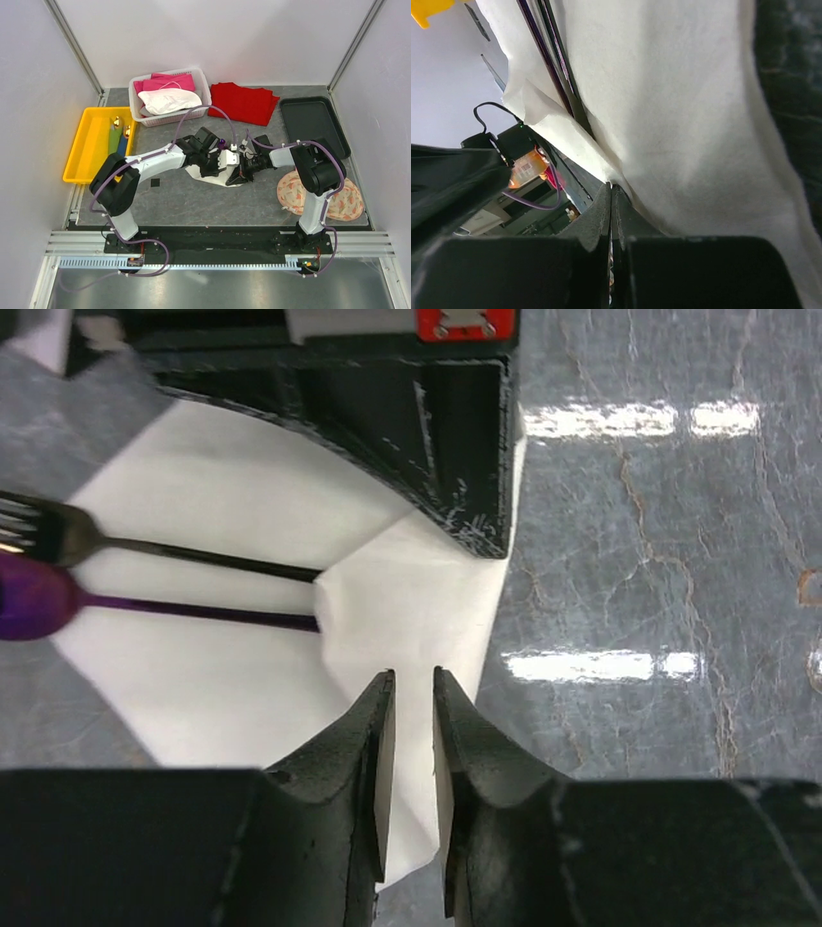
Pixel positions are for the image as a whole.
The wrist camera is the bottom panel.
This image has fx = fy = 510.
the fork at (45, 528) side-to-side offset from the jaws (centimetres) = left by 14.2
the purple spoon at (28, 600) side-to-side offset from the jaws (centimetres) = left by 14.7
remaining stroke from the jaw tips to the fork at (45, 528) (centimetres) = 6.9
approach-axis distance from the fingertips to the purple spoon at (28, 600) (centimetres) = 4.6
